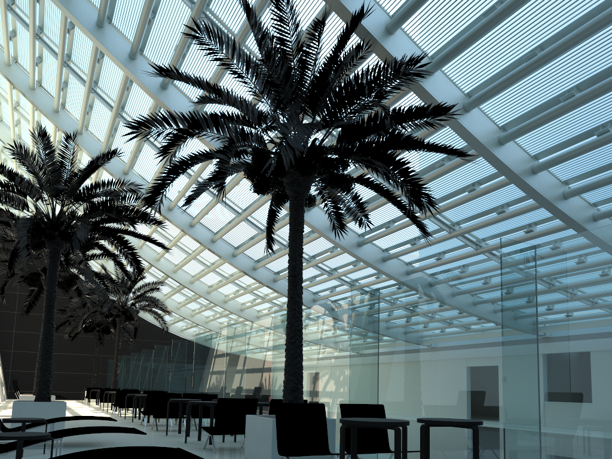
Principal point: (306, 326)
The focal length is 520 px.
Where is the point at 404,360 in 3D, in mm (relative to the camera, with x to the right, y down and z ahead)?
(1397, 475, 7361)

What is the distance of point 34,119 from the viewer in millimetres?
19260

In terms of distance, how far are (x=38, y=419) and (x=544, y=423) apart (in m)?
6.67

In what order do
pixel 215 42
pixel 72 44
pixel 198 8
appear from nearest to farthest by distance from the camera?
1. pixel 215 42
2. pixel 198 8
3. pixel 72 44

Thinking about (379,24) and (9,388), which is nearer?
(379,24)

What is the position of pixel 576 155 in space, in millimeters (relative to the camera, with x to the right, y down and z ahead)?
(4795, -3039, 9239)

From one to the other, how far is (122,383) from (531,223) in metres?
22.3

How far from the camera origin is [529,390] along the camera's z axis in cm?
531

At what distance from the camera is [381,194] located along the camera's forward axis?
29.2 feet

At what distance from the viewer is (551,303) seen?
17.5 feet

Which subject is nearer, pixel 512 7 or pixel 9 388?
pixel 512 7

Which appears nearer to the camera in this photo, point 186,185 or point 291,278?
point 291,278

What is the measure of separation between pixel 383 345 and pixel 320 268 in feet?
35.5

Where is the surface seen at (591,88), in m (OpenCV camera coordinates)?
(4.41, -3.67, 8.04)

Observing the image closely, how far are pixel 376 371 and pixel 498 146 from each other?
503 cm

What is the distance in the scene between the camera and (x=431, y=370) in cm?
685

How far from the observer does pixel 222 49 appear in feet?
23.0

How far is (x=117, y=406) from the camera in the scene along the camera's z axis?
61.3 ft

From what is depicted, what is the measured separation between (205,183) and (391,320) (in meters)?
4.23

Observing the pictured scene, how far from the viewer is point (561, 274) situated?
207 inches

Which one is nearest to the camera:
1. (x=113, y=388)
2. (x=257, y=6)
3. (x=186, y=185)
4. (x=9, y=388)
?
(x=257, y=6)

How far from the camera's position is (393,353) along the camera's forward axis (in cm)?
761

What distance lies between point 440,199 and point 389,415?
6.89 meters
